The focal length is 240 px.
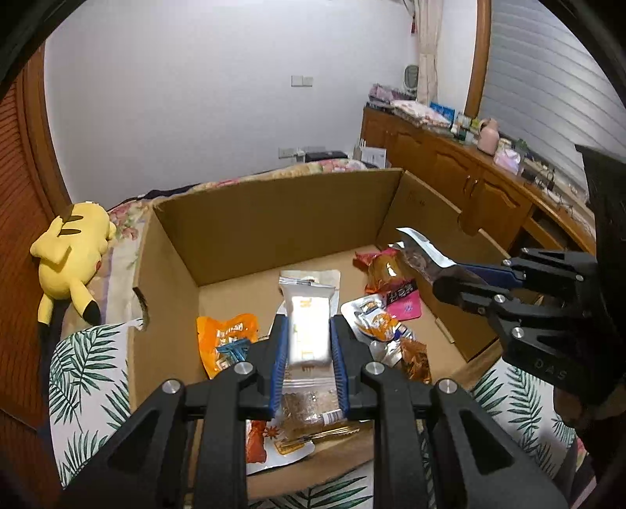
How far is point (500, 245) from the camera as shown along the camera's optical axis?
1.04 meters

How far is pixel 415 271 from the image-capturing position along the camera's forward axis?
0.968ft

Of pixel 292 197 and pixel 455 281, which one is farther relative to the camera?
pixel 292 197

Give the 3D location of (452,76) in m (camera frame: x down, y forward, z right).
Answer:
(-1.427, 1.204, 1.096)

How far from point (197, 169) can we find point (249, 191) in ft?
5.64

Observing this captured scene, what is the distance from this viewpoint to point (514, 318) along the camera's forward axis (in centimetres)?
9.1

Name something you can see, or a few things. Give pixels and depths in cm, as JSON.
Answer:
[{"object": "open cardboard box", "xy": [274, 219], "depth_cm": 26.6}, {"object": "orange packet", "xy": [225, 337], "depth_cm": 22.3}, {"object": "white wrapped snack bar", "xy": [308, 333], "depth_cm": 11.5}]

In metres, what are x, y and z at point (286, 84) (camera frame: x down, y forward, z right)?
(-1.303, 1.432, -0.181)

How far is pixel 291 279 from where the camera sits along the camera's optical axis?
10.81 inches

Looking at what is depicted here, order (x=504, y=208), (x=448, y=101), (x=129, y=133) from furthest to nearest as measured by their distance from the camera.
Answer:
(x=448, y=101) → (x=129, y=133) → (x=504, y=208)

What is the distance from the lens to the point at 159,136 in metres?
1.28

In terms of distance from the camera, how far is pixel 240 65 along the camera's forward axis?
1197 mm

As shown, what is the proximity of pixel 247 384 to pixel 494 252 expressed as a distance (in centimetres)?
24.4

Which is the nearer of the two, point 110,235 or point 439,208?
point 439,208

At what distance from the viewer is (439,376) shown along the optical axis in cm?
21.4

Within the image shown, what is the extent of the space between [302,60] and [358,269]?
5.899ft

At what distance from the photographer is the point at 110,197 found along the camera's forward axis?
1.36 meters

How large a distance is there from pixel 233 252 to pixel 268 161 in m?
1.78
